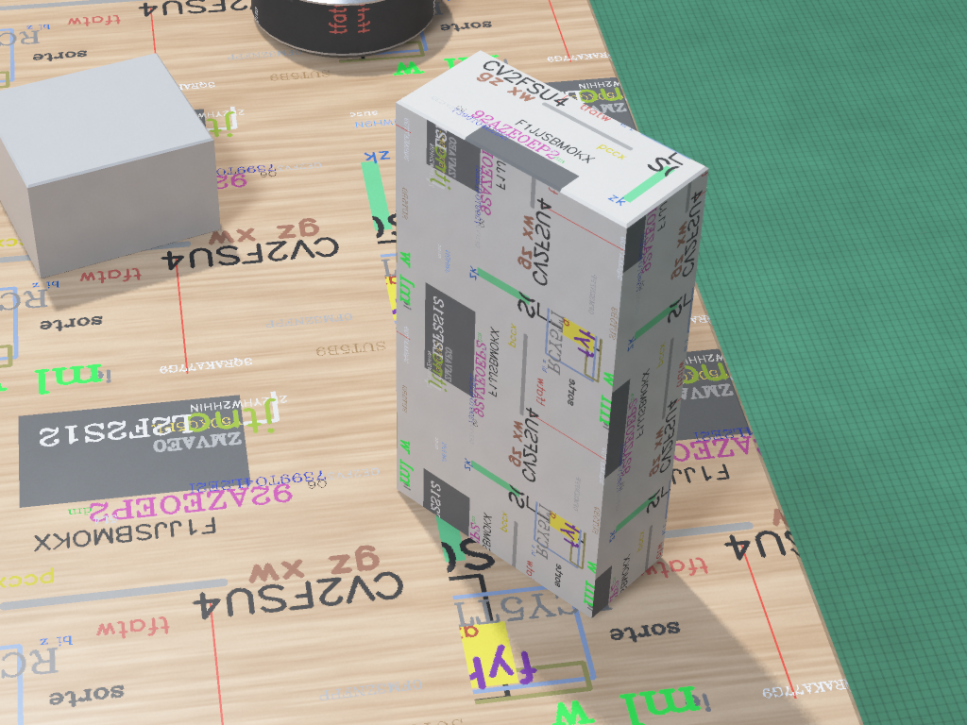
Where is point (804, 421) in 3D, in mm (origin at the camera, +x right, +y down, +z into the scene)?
(311, 57, 2065)

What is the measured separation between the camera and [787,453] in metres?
2.032

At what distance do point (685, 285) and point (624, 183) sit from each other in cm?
4.8

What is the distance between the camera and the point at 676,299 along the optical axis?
64.6cm

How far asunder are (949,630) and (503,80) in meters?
1.326

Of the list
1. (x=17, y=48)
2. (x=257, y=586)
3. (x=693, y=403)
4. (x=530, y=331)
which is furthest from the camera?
(x=17, y=48)

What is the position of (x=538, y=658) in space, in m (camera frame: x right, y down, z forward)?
(0.018, 0.097, 0.698)

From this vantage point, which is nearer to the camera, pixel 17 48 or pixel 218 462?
pixel 218 462

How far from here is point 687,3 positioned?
2.615m

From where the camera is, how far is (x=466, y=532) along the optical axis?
2.415ft

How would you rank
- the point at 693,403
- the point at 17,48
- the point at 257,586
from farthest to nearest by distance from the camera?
1. the point at 17,48
2. the point at 693,403
3. the point at 257,586

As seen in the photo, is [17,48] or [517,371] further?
[17,48]

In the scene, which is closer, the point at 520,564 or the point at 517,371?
the point at 517,371

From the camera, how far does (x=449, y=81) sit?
0.649 meters

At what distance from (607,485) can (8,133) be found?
0.302 meters

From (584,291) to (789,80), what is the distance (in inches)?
75.75

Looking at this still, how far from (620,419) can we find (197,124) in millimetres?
262

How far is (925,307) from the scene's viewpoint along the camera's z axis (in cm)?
219.7

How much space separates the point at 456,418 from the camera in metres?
0.705

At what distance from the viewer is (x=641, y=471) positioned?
0.686 metres

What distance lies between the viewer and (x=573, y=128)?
2.076 ft

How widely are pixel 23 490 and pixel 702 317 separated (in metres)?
0.267

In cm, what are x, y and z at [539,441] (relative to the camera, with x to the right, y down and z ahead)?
(1.8, 2.5, 68.0)
